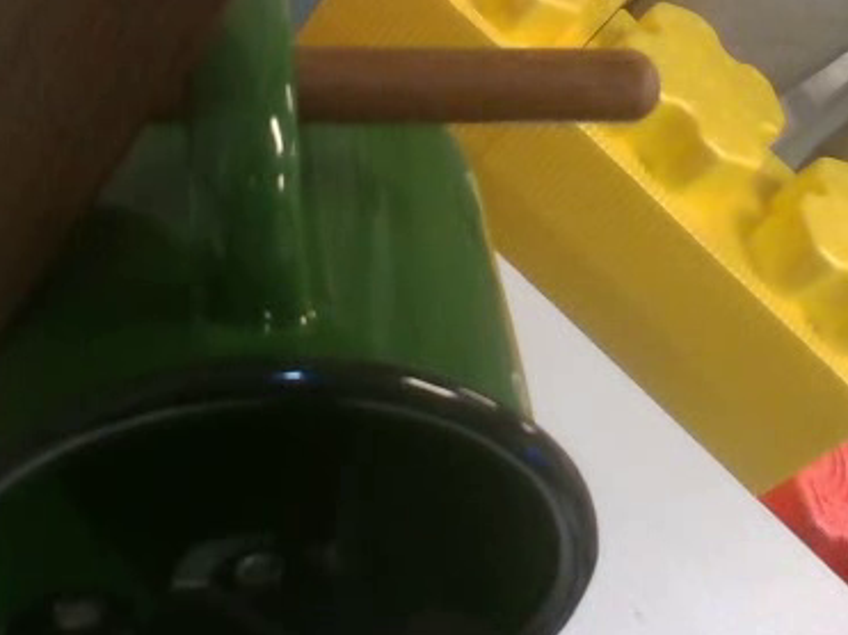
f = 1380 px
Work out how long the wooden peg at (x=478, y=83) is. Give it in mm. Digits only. 44
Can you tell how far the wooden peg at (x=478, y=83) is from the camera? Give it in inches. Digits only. 6.6
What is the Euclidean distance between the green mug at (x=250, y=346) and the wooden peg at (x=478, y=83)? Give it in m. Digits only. 0.042
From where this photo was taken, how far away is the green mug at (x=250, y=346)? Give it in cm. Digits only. 16.0
